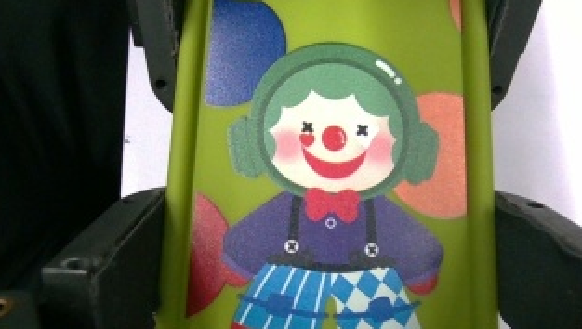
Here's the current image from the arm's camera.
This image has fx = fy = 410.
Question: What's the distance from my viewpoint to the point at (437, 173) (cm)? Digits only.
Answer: 8.4

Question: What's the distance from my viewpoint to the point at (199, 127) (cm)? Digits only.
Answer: 8.6

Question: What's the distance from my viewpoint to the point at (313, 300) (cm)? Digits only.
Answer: 7.8

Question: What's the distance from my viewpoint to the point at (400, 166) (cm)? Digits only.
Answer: 8.4

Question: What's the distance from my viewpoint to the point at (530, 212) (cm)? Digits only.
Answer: 7.5

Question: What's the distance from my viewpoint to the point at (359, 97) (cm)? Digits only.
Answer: 8.7

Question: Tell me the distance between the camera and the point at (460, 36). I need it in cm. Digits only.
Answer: 9.1

